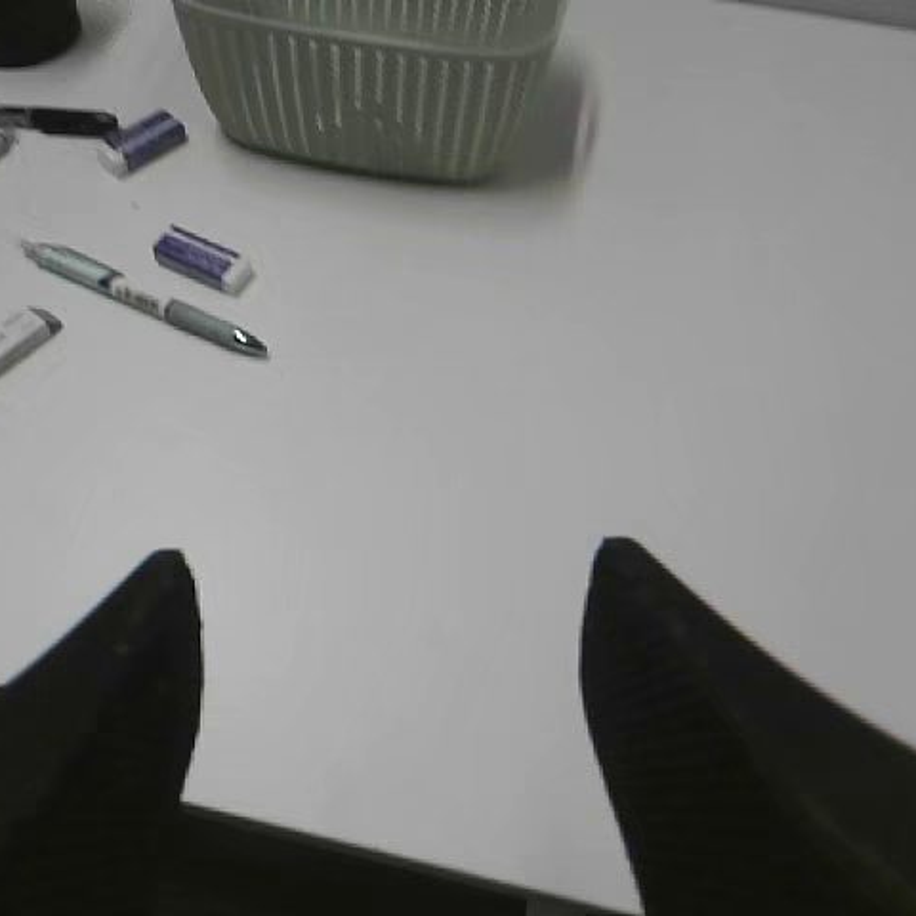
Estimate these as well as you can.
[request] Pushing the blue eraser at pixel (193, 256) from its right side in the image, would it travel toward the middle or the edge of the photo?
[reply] the edge
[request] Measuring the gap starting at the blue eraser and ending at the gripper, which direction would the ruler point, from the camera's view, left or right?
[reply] right
